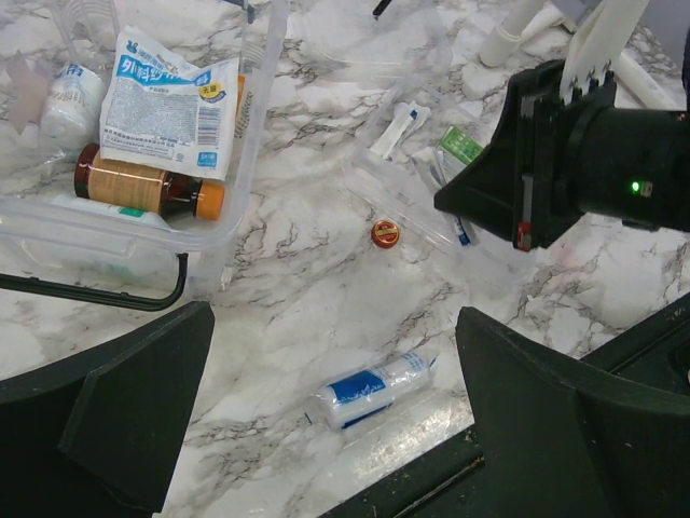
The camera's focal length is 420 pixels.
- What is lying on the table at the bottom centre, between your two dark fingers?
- A white roll in clear wrapping
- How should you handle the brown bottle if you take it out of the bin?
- Grip it gently around its body and keep it upright, in case it's fragile or could leak.
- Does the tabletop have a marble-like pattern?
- Yes, it is white with grey marble-like veins.
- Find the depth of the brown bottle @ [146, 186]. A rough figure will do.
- 299 millimetres
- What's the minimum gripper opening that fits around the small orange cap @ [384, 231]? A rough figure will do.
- 27 millimetres
